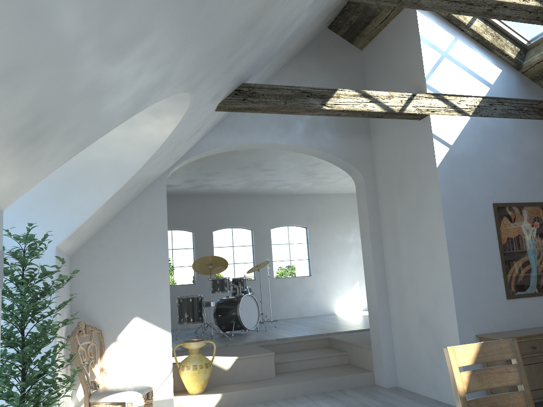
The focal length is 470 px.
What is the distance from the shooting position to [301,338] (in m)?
7.44

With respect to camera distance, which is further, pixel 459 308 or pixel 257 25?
pixel 459 308

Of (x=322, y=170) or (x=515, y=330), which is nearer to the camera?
(x=515, y=330)

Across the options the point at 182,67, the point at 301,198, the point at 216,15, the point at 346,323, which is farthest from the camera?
the point at 301,198

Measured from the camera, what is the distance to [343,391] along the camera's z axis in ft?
19.1

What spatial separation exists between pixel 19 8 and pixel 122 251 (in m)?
4.32

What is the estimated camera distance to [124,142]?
12.5 feet

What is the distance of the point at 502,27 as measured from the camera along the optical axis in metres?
5.50

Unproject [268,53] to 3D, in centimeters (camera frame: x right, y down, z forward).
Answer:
(-3, -139, 434)

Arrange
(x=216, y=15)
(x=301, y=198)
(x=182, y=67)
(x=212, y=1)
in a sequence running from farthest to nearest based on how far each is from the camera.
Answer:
(x=301, y=198), (x=182, y=67), (x=216, y=15), (x=212, y=1)

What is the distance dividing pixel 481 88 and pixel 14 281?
5111 mm

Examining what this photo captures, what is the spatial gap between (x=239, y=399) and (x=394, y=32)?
15.8 feet

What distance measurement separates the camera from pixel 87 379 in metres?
4.48

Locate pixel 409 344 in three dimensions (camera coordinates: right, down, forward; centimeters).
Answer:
(164, 168, 561)

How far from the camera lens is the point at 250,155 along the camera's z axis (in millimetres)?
7658

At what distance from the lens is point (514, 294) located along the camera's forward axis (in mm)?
5071

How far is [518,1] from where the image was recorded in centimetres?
310

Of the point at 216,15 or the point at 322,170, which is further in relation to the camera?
the point at 322,170

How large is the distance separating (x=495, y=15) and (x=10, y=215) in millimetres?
3938

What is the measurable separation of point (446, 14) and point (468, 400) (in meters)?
4.47

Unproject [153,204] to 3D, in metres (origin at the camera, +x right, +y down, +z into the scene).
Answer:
(-1.34, 0.01, 5.35)

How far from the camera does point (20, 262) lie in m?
3.11

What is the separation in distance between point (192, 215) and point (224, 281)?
2.79 metres
